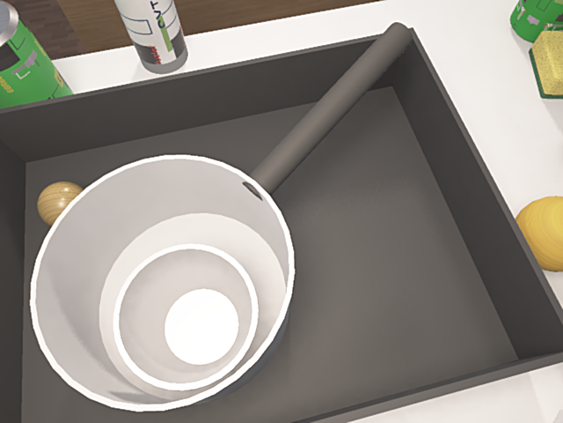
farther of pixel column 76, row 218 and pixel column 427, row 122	Pixel column 427, row 122.
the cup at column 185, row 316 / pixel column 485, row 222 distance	25 centimeters.
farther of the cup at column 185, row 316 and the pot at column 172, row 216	The pot.
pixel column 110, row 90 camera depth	36 centimeters.
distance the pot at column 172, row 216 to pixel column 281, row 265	11 centimeters.
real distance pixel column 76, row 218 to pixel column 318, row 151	23 centimeters.
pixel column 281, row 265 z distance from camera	35 centimeters.
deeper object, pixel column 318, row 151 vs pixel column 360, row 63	Pixel column 318, row 151.
